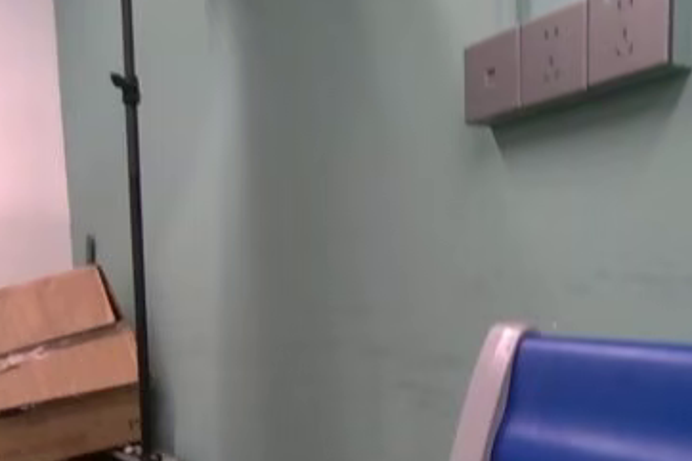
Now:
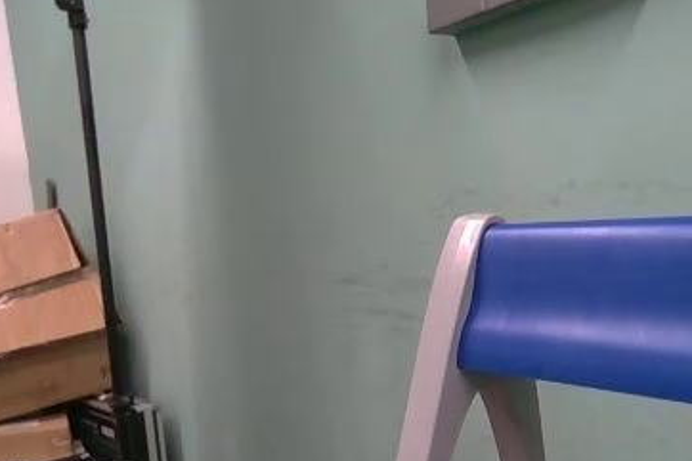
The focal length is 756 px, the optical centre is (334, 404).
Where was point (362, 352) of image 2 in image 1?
[388, 422]
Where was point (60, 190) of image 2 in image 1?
[99, 245]
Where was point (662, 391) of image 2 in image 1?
out of view
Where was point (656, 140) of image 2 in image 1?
[684, 238]
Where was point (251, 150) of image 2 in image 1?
[288, 220]
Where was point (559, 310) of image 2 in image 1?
[590, 424]
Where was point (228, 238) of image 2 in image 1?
[261, 302]
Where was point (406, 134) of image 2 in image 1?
[440, 216]
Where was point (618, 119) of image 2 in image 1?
[647, 215]
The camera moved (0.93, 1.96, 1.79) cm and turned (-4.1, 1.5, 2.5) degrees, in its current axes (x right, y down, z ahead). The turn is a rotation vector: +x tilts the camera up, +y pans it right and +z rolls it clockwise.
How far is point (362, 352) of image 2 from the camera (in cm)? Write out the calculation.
In image 1: (388, 422)
Lens distortion: small
Corrected for the turn = (388, 422) rotated by (4.1, -1.5, -2.5) degrees = (368, 366)
Parallax in y = 366 - 352 = 14 px
Pixels from centre = 366 - 404 = -38 px
Depth = (focal length * move down - pixels from centre * move ahead) / parallax = (756 * 1.96 - (-38) * 1.79) / 14 = (1481.76 - (-68.02)) / 14 = 1549.78 / 14 = 110.7 cm
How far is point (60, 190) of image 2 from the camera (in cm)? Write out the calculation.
In image 1: (99, 245)
Lens distortion: small
Corrected for the turn = (99, 245) rotated by (4.1, -1.5, -2.5) degrees = (65, 197)
Parallax in y = 197 - 190 = 7 px, too small to triangulate
Depth by eye ~ 219.2 cm
